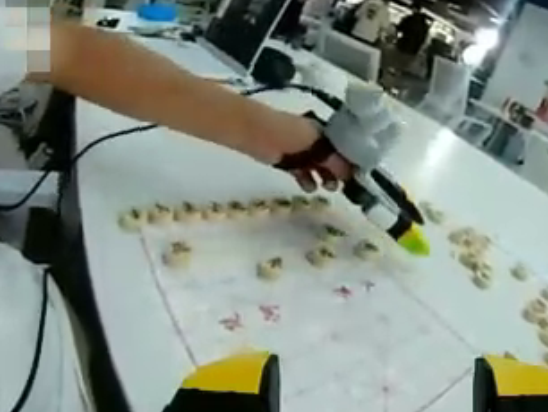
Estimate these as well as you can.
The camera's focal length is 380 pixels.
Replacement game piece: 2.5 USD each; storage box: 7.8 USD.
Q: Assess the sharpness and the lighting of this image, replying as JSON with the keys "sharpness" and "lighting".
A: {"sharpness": "blurry", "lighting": "bright, with glare on the table"}
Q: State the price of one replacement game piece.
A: 2.5 USD each
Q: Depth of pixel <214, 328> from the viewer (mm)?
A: 290 millimetres.
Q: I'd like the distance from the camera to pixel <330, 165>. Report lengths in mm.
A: 396 millimetres.
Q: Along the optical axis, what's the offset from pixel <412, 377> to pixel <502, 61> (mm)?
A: 3837 millimetres.
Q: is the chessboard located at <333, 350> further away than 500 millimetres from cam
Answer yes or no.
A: No.
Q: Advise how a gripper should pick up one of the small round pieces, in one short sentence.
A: Grip it gently by its sides and lift straight up so the neighbouring pieces aren't knocked.
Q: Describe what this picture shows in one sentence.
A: A person's arm with a device strapped at the hand reaches over a white table where small round game pieces sit on and around a pale printed sheet, with yellow-and-black gripper tips at the bottom edge.
